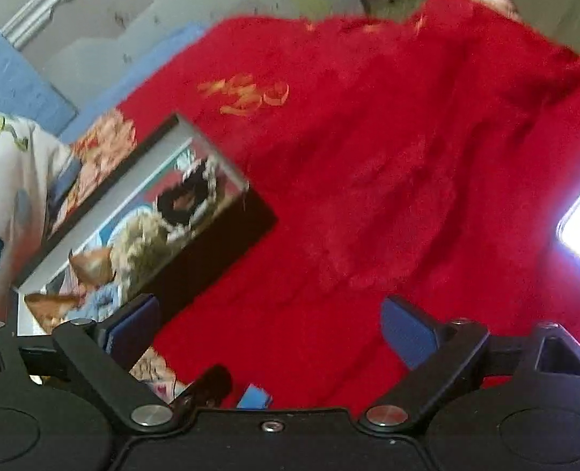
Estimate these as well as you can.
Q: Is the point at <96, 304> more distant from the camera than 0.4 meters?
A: No
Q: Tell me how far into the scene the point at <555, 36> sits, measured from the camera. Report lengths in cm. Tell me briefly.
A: From the lens, the point at <555, 36> is about 92.0 centimeters away.
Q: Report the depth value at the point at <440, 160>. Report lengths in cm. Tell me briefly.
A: The point at <440, 160> appears at a camera distance of 24.6 centimeters.
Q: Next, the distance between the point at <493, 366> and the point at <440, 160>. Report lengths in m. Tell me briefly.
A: The point at <493, 366> and the point at <440, 160> sit about 0.191 meters from each other.
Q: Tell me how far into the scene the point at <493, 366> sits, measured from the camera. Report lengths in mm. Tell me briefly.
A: The point at <493, 366> lies at roughly 81 millimeters from the camera.
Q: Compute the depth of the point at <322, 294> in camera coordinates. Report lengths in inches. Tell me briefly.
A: In camera coordinates, the point at <322, 294> has a depth of 9.7 inches.
